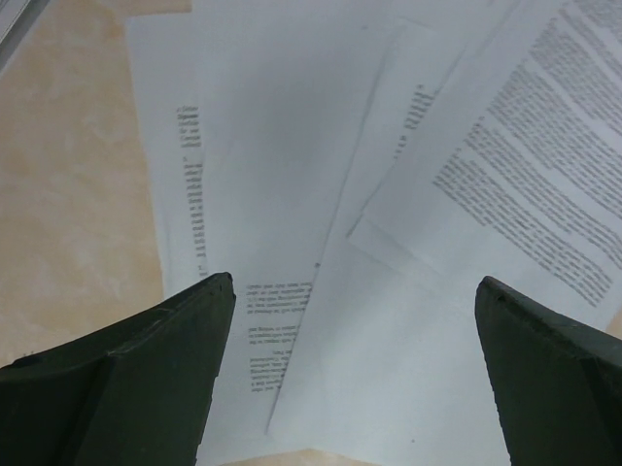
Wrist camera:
The image puts the sheets located at (349, 321) at a depth of 288mm.
The distance from the camera to the point at (363, 289) is 285mm.
The point at (246, 24) has a depth from the camera of 260mm.
In this image, the depth of the point at (401, 191) is roughly 276mm.
The camera is separated from the point at (606, 275) by 292mm.
The distance from the camera to the point at (536, 193) comes out to 282mm.
